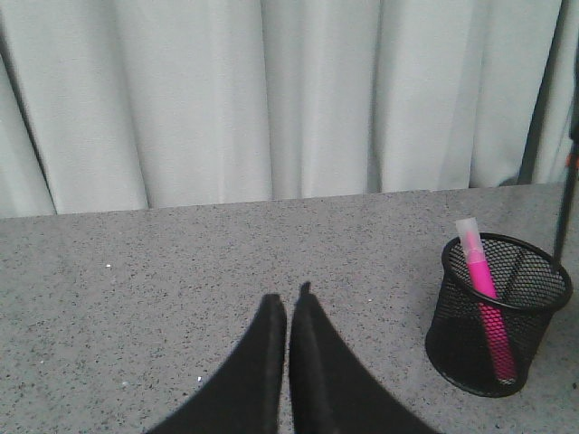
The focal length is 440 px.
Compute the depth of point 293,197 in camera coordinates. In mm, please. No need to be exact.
about 610 mm
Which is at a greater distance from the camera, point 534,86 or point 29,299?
point 534,86
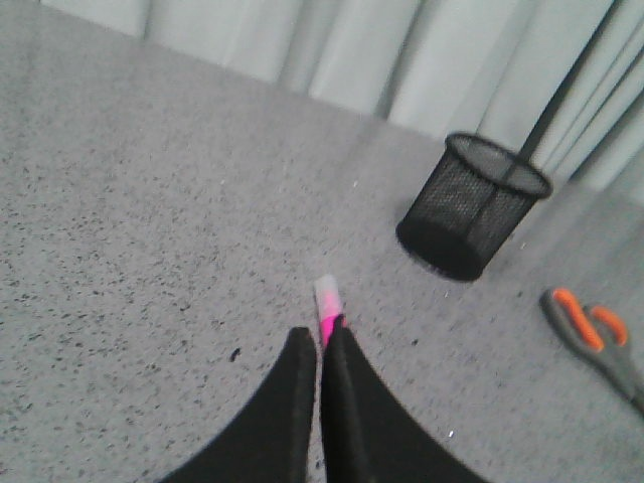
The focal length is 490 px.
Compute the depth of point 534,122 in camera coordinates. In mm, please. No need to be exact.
about 725 mm
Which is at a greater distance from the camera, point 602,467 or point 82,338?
point 602,467
